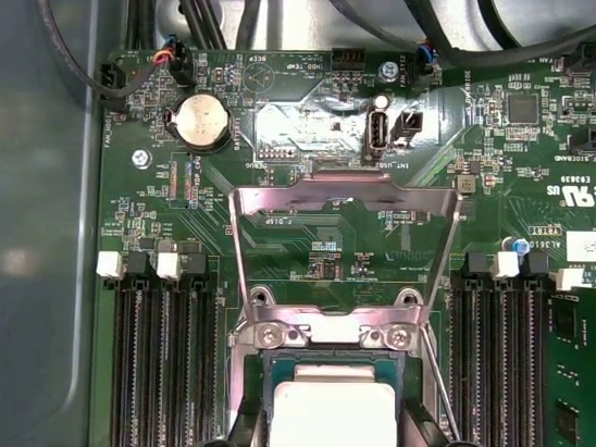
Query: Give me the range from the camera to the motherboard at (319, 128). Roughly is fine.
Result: 17 cm.
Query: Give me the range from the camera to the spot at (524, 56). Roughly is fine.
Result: 16 cm.
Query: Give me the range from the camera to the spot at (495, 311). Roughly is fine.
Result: 15 cm.
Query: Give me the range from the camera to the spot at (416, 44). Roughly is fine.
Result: 15 cm.
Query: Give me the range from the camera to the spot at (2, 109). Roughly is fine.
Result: 12 cm.
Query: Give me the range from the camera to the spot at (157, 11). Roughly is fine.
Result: 19 cm.
